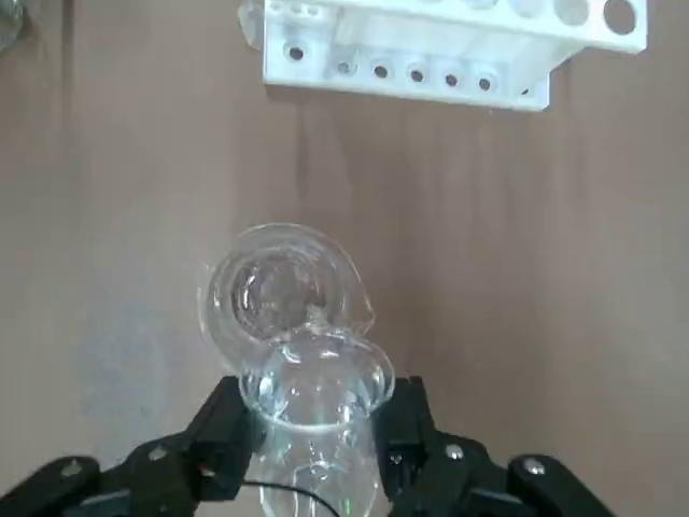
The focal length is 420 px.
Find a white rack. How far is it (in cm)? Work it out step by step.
Pixel: (484, 53)
Endpoints: (264, 55), (572, 55)
Apparent size = 572 - 264 = 308 px
Real size: about 20.0 cm
Depth = focal length * real size / apparent size = 420 * 20.0 / 308 = 27.3 cm
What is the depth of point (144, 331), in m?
0.273
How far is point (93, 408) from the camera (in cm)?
26.5
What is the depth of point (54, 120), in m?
0.268
